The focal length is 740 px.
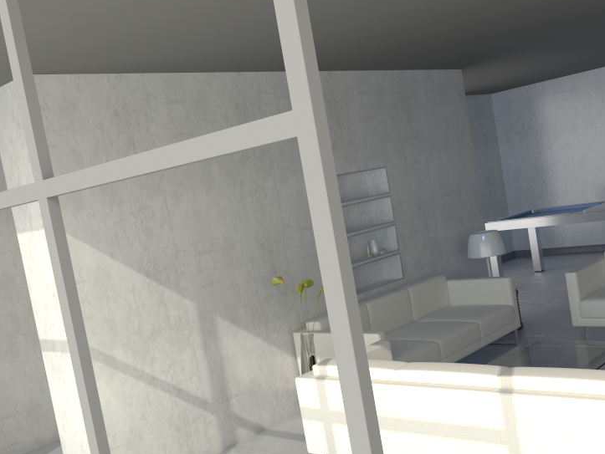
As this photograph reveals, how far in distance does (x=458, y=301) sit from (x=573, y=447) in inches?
138

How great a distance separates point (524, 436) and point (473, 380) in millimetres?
337

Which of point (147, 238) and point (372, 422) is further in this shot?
point (147, 238)

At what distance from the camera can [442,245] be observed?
6.97 meters

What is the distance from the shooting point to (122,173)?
5.89 ft

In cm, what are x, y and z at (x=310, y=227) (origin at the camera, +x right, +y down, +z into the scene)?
(6, 0, 568)

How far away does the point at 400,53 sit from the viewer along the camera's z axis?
5781 mm

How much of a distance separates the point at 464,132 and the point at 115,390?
4.52 meters

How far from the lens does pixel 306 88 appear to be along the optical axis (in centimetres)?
136

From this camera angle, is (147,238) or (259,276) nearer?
(147,238)

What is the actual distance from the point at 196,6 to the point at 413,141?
373 cm

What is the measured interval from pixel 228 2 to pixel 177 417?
2.58 metres

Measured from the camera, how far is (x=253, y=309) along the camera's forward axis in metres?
5.18

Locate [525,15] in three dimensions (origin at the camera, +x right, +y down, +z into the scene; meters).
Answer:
(1.51, -1.43, 5.09)

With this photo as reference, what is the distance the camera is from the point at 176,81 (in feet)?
16.0

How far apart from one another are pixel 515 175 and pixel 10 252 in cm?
776

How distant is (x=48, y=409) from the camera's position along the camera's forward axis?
5729mm

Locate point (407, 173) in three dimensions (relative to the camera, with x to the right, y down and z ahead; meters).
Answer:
(0.94, -0.48, 6.67)

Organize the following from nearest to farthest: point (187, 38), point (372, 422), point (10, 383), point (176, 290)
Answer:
1. point (372, 422)
2. point (187, 38)
3. point (176, 290)
4. point (10, 383)

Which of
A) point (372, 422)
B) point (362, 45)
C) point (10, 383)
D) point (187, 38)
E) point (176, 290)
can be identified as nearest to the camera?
point (372, 422)

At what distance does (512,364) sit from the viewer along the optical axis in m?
5.05

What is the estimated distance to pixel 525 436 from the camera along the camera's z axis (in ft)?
10.4

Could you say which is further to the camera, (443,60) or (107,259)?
(443,60)
